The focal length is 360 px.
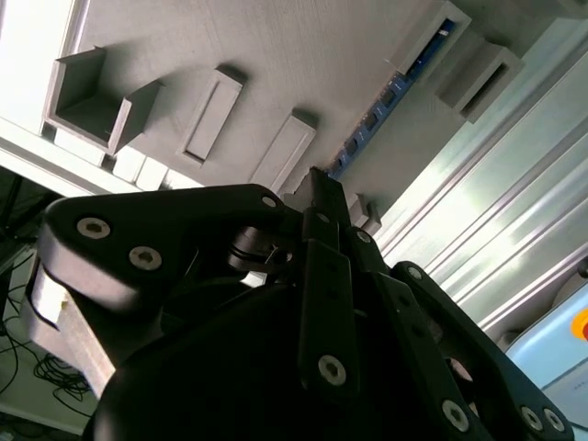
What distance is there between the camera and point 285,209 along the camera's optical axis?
0.121m

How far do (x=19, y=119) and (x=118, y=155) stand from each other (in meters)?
0.061

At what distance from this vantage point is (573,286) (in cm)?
26.1

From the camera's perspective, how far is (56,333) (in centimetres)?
8.2

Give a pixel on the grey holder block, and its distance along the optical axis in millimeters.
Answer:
(286, 150), 215 millimeters

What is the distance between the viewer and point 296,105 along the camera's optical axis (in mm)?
208

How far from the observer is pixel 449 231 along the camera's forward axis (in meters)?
0.257

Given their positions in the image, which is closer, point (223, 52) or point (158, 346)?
point (158, 346)

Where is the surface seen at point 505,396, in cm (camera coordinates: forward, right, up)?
(8.2, 4.9, -4.1)

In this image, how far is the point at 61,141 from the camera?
0.768ft

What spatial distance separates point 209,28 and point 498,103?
6.61 inches

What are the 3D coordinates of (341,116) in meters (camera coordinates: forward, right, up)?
(0.211, 0.028, 0.059)

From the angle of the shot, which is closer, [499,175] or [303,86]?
[303,86]

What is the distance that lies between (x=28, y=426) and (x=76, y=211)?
2.353m

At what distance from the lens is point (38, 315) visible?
0.268ft

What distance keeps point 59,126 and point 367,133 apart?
0.520 feet

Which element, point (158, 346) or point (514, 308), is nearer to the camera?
point (158, 346)

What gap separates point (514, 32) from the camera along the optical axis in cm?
18.4
